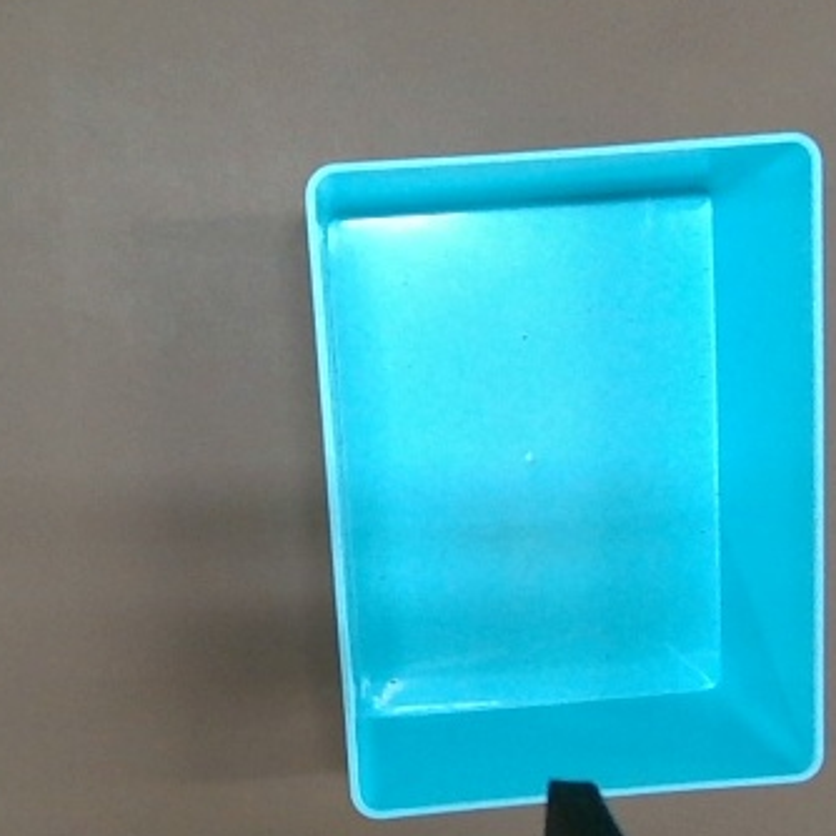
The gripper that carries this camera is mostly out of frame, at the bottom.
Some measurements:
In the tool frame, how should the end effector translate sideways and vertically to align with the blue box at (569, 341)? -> 0.151 meters right / 0.077 meters up
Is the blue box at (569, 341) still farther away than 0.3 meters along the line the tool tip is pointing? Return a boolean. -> true
